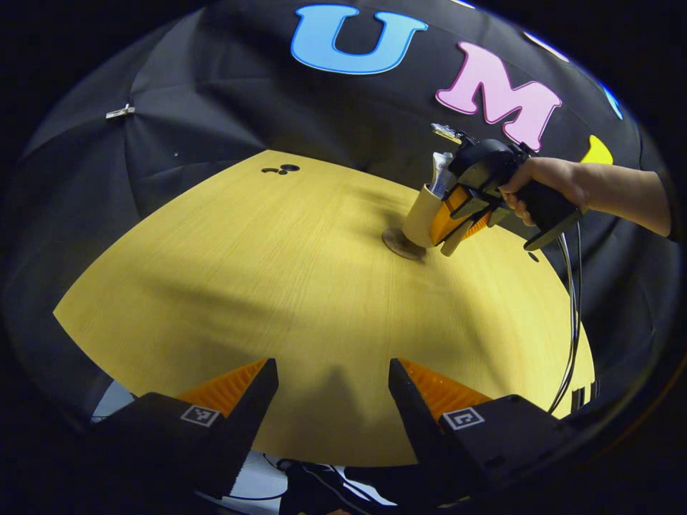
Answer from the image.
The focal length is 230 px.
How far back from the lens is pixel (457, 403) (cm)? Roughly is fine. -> It's roughly 8 centimetres from the lens.
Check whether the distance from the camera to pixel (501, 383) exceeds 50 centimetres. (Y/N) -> N
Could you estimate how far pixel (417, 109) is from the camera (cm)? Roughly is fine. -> The depth is 46 centimetres.
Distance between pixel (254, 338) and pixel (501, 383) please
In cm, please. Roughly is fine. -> Around 34 centimetres.
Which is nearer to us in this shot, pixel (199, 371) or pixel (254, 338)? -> Pixel (199, 371), I think.
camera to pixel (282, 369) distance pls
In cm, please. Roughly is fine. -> Maybe 20 centimetres.
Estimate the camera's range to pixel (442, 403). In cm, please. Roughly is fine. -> Somewhere near 8 centimetres.
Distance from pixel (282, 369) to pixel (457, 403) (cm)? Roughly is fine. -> They're about 17 centimetres apart.
